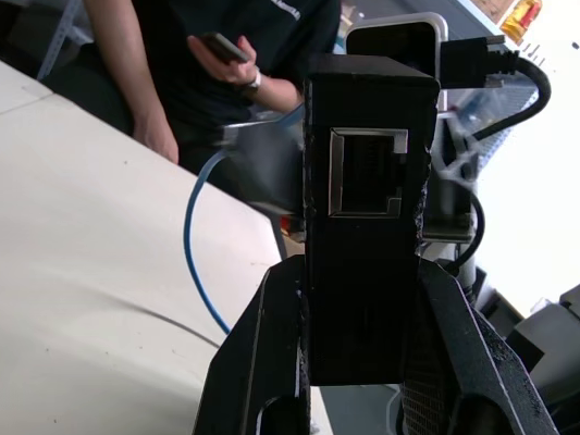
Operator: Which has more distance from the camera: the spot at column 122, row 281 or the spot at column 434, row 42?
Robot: Of the spot at column 434, row 42 and the spot at column 122, row 281, the one sitting further away is the spot at column 122, row 281.
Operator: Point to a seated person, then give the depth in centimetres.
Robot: column 210, row 47, 82 cm
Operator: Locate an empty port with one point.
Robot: column 369, row 172
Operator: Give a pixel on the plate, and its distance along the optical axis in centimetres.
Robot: I can't spot any plate.
